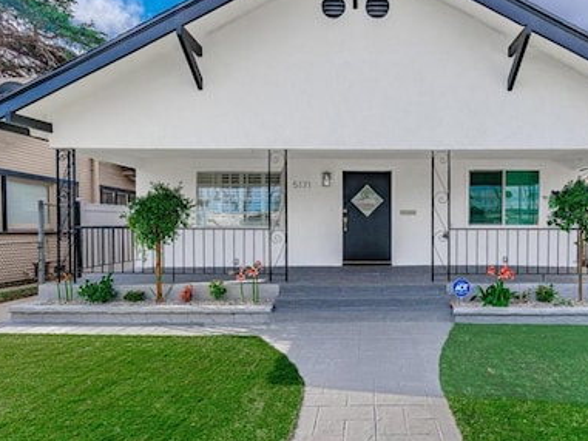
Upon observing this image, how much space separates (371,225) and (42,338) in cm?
603

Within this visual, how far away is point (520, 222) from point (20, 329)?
9297 millimetres

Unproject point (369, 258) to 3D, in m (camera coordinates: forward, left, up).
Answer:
(9.18, -1.71, -0.80)

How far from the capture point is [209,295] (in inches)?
292

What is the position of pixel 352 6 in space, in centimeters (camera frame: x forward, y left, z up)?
(654, -97, 346)

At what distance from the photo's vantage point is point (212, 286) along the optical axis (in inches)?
283

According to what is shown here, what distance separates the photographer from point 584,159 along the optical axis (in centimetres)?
794

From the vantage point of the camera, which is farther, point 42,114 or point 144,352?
point 42,114

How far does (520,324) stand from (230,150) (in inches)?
213

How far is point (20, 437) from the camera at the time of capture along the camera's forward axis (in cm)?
354

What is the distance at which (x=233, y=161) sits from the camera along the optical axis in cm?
913

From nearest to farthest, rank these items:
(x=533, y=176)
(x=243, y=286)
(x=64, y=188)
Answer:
1. (x=243, y=286)
2. (x=533, y=176)
3. (x=64, y=188)

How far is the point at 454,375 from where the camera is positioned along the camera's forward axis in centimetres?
435

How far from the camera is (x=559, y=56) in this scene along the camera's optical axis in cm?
608

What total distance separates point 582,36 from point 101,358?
766cm

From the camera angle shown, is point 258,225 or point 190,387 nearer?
point 190,387

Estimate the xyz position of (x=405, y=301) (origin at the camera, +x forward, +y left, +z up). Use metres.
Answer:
(6.72, -1.82, -1.28)

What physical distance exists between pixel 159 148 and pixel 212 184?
2389 mm

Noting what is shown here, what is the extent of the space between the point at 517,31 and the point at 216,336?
632cm

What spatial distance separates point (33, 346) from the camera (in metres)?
5.92

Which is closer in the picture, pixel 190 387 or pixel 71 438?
pixel 71 438

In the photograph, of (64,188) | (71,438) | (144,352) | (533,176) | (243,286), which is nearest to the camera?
(71,438)

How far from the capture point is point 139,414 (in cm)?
379
